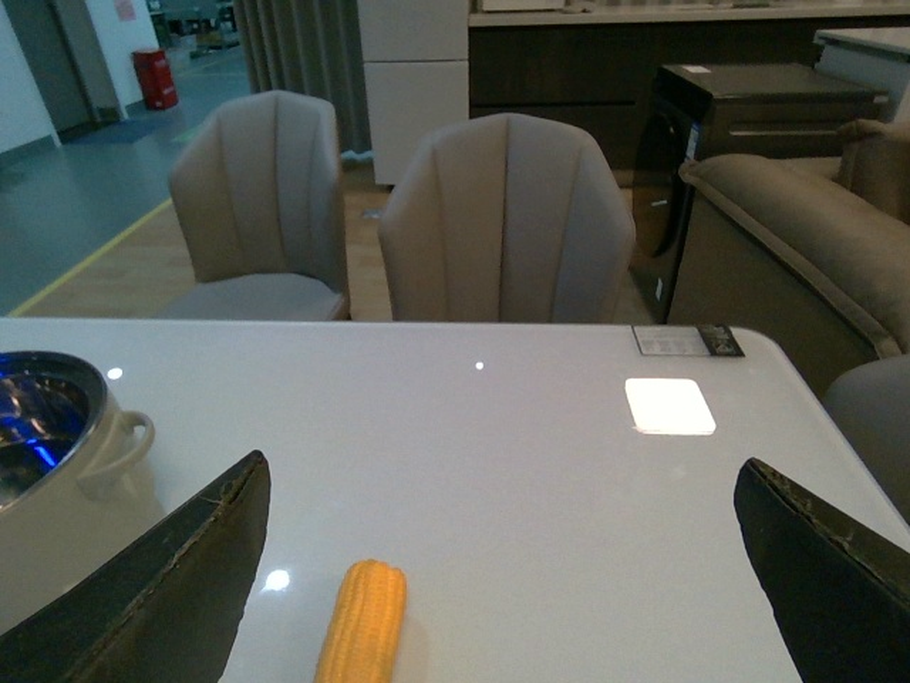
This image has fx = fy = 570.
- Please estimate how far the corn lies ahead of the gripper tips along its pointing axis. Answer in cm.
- Roughly 16.0 centimeters.
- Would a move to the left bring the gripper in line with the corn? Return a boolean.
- True
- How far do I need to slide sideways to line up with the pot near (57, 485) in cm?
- 28.0 centimeters to the left or so.
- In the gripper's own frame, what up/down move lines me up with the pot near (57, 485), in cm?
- Go 20.3 centimeters down.
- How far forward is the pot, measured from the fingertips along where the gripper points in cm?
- 20.8 centimeters more.
